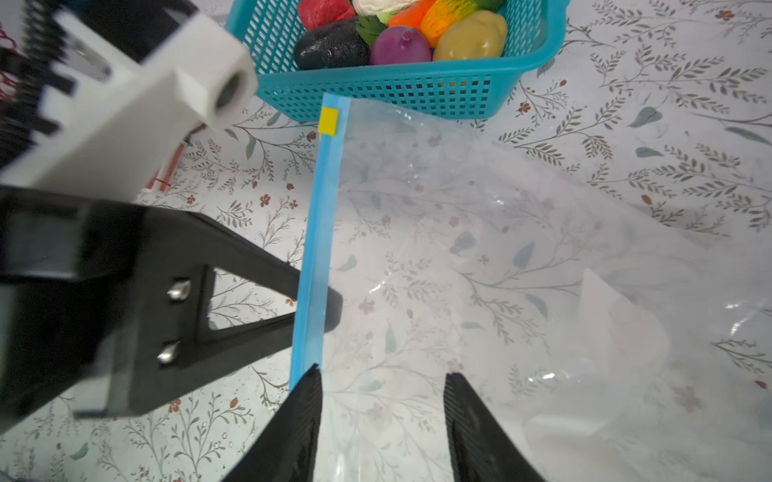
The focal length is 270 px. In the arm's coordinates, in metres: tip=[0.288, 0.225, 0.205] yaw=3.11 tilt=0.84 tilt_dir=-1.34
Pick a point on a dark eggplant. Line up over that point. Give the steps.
Dark eggplant: pixel (333, 45)
Where the gripper would land: (432, 353)
Error right in the image ~ -0.095 m
Error up in the image ~ 0.336 m
Image right, in the arm's axes = (cos(yaw), sin(yaw)) = (cos(3.11), sin(3.11)) = (-1.000, 0.032)
Image up, in the arm's axes = (-sin(yaw), cos(yaw)) = (-0.032, -1.000)
Move = error right * image right + error up * image up = -0.095 * (-1.000, 0.032) + 0.336 * (-0.032, -1.000) = (0.084, -0.339) m
New position = tip + move = (0.288, 0.225) + (0.084, -0.339) = (0.372, -0.114) m
Distance to move = sqrt(0.084**2 + (-0.339)**2) = 0.349 m
Already lined up (within 0.02 m)? 0.349 >= 0.02, so no
